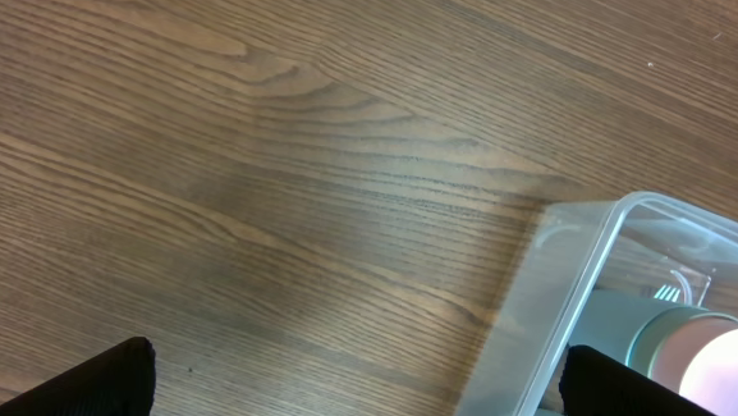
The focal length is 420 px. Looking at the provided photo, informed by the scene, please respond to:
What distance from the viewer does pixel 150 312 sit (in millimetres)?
304

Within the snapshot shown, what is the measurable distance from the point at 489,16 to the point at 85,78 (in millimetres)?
301

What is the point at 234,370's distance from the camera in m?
0.313

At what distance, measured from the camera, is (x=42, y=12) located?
0.936 ft

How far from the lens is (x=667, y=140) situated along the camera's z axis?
34.1 cm

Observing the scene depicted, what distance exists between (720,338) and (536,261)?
12.2 cm

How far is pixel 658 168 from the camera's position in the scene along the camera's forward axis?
34.2cm

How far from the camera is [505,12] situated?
1.053ft

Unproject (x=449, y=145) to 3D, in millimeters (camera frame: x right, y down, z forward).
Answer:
(62, -48, 322)

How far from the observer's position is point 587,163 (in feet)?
1.099

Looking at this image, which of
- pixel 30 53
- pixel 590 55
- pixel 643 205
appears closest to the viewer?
pixel 643 205

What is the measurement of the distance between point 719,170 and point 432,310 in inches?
10.51

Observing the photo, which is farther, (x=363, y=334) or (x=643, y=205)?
(x=363, y=334)

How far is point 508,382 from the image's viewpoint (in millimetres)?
267

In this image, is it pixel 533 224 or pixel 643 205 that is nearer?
pixel 643 205

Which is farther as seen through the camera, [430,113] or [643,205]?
[430,113]

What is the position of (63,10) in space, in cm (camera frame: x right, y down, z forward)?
(-21.5, -13.8, 28.7)

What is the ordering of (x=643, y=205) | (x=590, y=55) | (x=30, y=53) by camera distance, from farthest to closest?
(x=590, y=55), (x=30, y=53), (x=643, y=205)

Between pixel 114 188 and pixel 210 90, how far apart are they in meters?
0.100

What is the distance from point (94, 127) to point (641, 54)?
42.3cm

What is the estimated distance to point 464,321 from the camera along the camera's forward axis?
33.1 cm

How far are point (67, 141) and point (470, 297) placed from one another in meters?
0.321

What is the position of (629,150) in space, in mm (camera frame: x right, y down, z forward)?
(211, -46, 338)
